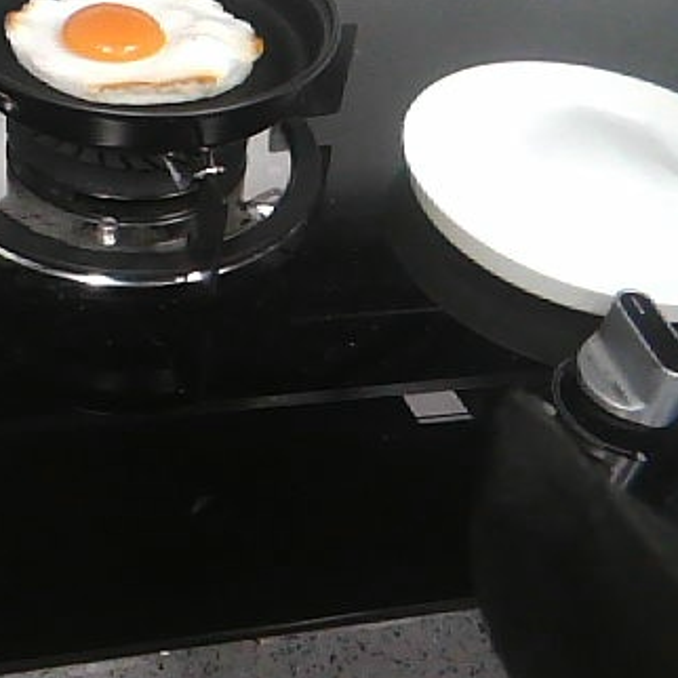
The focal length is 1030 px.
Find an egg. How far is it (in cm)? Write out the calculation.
Pixel: (112, 41)
Edge pixels: (9, 42), (262, 42)
Size in pixels = 262 - 9 = 253 px
Real size ≈ 10.4 cm
Distance from the camera = focal length · real size / size in pixels = 1030 · 10.4 / 253 = 42.3 cm
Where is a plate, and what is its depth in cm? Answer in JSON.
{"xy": [586, 182], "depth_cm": 50.0}
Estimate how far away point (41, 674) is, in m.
0.30
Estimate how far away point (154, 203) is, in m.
0.43
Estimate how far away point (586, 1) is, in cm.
66.4
